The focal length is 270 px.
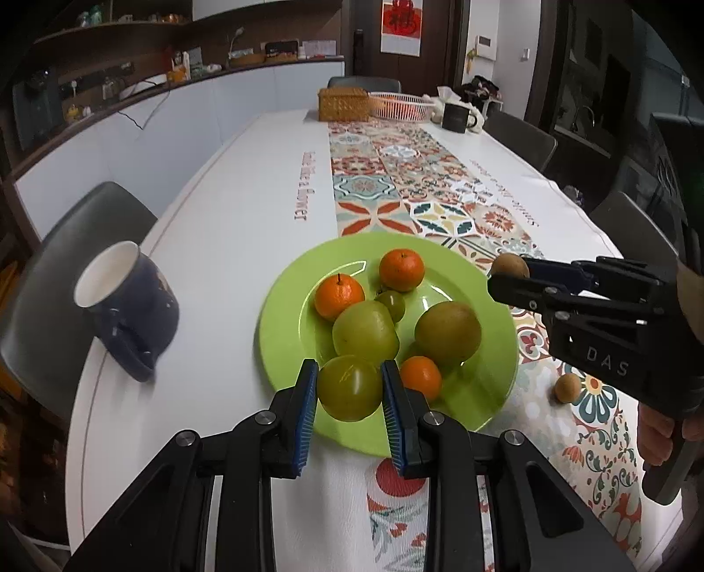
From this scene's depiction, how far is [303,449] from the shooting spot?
0.077 meters

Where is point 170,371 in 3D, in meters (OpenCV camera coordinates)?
(-0.159, 0.064, 0.196)

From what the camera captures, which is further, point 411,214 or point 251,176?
point 251,176

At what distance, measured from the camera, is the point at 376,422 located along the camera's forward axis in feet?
0.544

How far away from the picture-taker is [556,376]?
196 millimetres

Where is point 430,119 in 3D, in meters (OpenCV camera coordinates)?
(0.300, -0.656, 0.800)

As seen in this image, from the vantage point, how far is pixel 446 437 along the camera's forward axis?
0.070 metres

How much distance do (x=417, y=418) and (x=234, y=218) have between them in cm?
35.3

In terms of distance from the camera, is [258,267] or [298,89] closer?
[258,267]

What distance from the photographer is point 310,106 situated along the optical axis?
4.861ft

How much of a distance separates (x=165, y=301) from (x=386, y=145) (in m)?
0.561

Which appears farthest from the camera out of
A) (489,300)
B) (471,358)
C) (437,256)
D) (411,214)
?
(411,214)

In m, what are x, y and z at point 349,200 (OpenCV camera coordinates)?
(0.000, -0.141, 0.371)

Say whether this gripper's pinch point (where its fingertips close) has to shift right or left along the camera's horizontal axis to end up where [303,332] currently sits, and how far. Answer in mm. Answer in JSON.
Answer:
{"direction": "left", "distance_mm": 37}

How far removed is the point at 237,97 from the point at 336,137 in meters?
1.414

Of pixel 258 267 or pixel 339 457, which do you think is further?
pixel 258 267

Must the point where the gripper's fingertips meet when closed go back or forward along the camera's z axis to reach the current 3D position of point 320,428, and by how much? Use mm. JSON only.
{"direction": "forward", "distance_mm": 27}

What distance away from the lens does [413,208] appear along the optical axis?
1.191 ft

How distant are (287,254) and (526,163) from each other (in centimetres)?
74.8

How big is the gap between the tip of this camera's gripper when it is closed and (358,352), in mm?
44

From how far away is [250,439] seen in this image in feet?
0.224

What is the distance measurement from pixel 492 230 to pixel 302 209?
27.0 cm

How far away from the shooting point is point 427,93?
5.849ft

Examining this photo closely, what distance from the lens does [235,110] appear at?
1.400 metres

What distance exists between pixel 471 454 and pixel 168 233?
428 mm

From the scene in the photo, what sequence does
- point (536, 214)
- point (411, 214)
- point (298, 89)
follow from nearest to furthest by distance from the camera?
point (411, 214) → point (536, 214) → point (298, 89)

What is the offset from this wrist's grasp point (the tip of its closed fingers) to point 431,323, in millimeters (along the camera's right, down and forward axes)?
(58, -18, 52)
